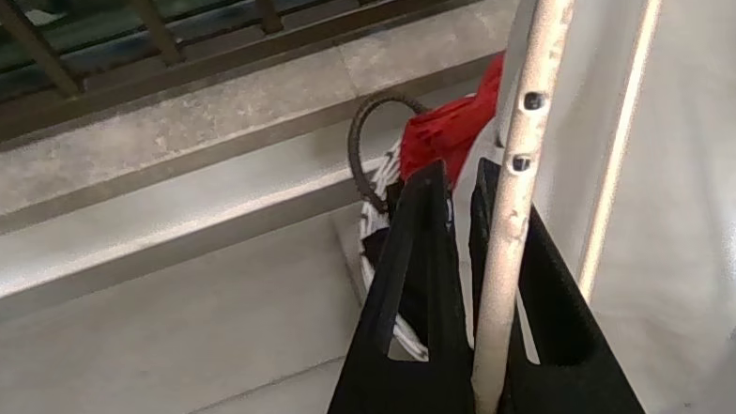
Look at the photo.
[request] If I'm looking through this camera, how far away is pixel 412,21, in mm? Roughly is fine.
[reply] 830
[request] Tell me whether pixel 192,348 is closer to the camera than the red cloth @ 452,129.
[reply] no
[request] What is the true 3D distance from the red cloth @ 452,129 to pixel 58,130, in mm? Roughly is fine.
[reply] 526
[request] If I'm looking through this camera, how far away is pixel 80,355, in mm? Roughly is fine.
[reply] 941
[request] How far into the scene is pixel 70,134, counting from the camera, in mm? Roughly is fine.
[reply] 830
